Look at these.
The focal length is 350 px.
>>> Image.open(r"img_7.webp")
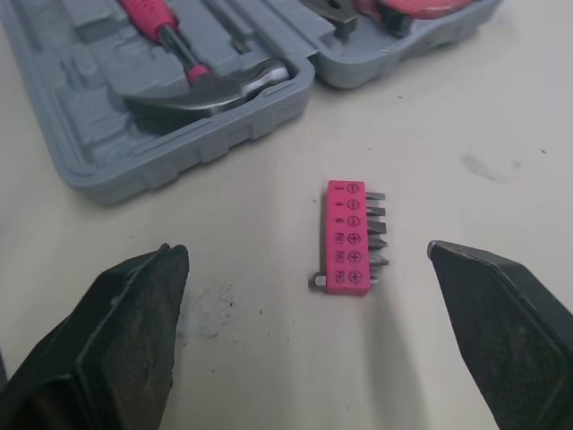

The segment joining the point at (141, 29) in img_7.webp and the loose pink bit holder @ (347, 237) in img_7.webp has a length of 164 mm.
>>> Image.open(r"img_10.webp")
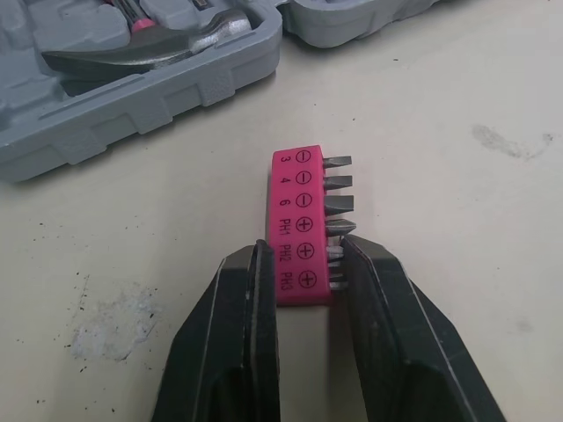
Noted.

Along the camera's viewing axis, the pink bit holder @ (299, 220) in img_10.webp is 96 mm out.
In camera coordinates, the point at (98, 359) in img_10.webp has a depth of 92 mm.
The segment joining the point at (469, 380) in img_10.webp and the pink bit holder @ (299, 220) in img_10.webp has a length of 54 mm.
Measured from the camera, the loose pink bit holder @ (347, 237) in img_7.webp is 135 mm away.
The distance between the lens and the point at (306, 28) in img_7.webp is 178 mm.
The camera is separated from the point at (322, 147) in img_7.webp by 167 mm.
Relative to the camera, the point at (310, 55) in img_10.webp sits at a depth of 148 mm.
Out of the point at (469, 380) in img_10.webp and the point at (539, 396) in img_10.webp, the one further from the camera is the point at (539, 396) in img_10.webp.
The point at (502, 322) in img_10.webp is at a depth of 91 mm.
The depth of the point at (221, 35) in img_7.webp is 181 mm.
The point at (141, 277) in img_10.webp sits 103 mm from the camera.
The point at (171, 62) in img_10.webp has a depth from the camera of 122 mm.
